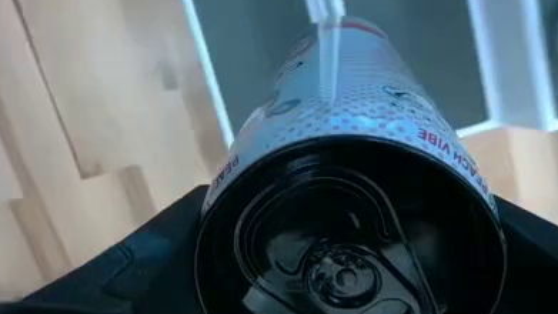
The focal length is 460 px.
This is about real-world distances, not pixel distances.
Operator: Please determine how far apart point (184, 170) and point (520, 87) are.
Robot: Taking depth into account, point (184, 170) and point (520, 87) are 22.4 centimetres apart.
Operator: Please determine how far apart point (284, 112) and point (50, 60) are.
Robot: Taking depth into account, point (284, 112) and point (50, 60) are 28.2 centimetres apart.
Operator: Please determine how far apart point (60, 286) and point (413, 224) are.
Robot: Taking depth into account, point (60, 286) and point (413, 224) are 5.5 centimetres apart.
